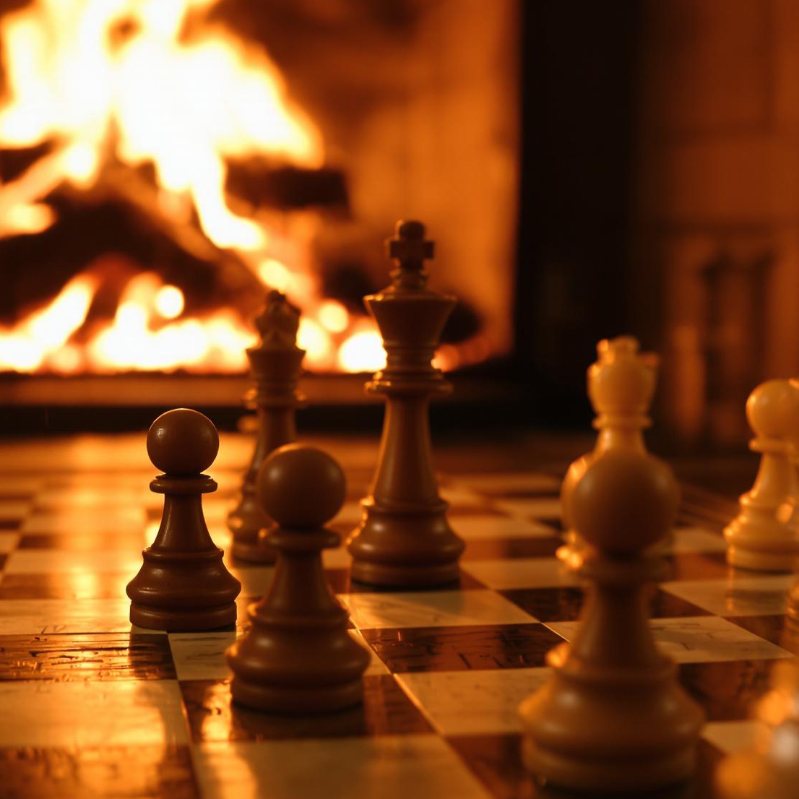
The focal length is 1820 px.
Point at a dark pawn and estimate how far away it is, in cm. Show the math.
Position in the image: (298, 597)
Edges: (296, 711), (302, 446)
Span in the image = sqrt((302 - 296)**2 + (711 - 446)**2) = 265 px
Physical span ~ 4.6 cm
Distance = focal length * physical span / span in the image = 1820 * 4.6 / 265 = 31.6 cm
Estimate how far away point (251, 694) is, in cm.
31.5
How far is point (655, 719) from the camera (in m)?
0.273
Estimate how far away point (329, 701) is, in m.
0.312
